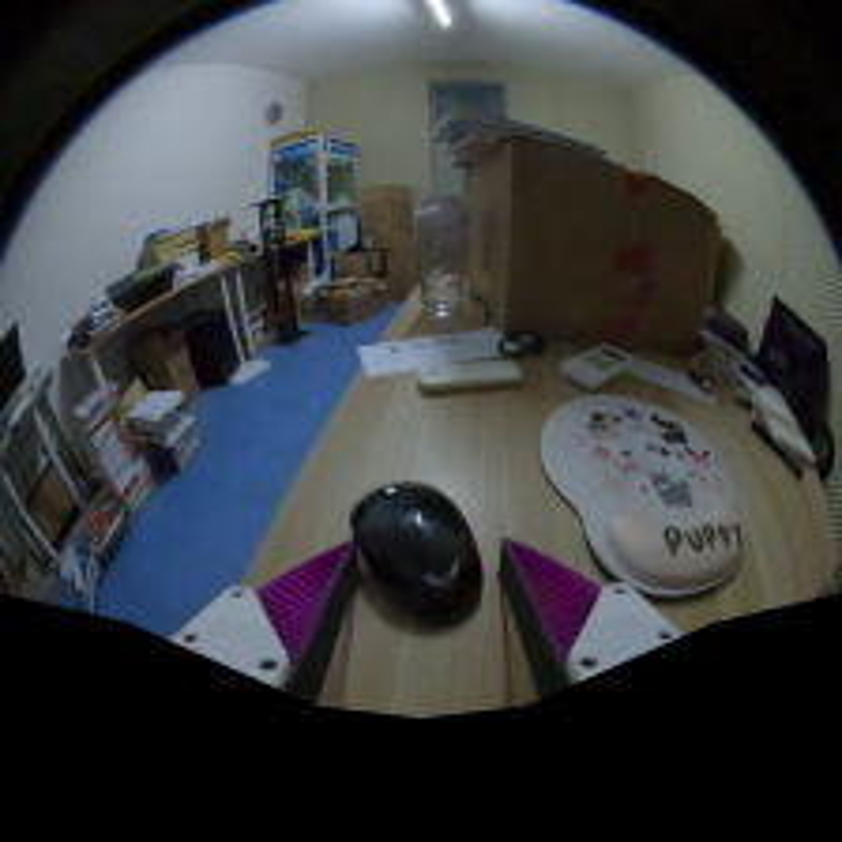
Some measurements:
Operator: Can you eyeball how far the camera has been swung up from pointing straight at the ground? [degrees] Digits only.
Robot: 53
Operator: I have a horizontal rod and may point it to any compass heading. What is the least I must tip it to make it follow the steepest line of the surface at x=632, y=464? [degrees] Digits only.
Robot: 0
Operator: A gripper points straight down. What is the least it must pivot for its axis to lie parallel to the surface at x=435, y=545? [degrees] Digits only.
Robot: 69
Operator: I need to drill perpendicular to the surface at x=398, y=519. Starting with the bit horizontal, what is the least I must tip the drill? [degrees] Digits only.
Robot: 74
